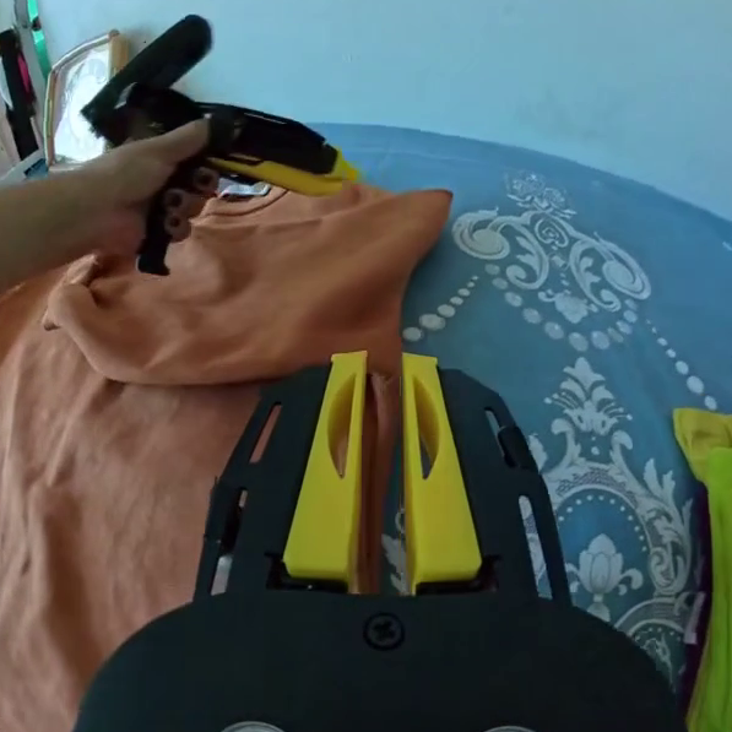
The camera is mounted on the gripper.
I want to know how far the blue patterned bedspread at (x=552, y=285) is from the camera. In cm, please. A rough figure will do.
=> around 37 centimetres
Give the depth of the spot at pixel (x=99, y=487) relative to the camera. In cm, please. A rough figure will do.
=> around 24 centimetres
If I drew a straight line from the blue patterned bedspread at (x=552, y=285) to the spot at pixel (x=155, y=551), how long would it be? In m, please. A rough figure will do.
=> around 0.48 metres
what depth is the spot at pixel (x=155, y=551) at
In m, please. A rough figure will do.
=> around 0.22 metres
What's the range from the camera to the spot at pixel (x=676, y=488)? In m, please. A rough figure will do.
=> around 0.22 metres
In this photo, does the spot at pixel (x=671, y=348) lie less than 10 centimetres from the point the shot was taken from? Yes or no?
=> no
